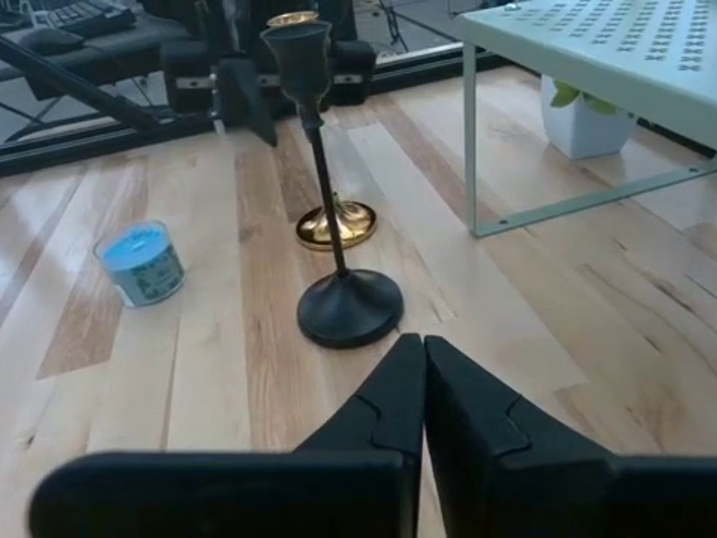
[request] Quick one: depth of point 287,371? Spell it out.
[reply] two hundred eighty-three millimetres
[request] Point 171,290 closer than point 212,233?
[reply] yes
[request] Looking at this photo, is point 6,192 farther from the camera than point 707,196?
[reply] yes
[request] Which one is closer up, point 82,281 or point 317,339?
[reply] point 317,339
